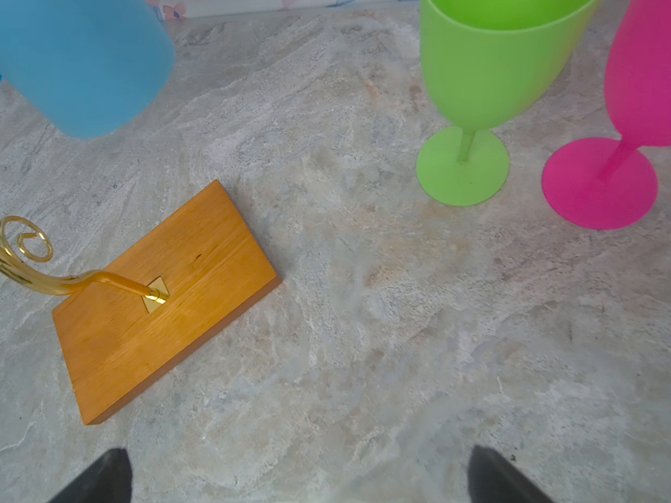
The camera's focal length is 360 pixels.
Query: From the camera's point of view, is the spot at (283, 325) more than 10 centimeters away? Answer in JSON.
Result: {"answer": true}
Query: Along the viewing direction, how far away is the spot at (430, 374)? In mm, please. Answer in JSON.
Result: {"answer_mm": 280}
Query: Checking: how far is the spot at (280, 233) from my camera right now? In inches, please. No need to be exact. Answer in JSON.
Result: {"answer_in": 13}
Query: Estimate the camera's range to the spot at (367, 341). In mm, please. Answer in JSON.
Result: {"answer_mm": 296}
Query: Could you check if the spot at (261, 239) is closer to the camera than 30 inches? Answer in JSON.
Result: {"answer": true}
